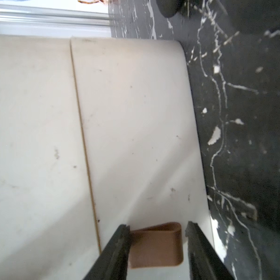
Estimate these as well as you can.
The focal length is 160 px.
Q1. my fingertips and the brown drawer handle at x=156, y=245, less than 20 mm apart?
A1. Yep.

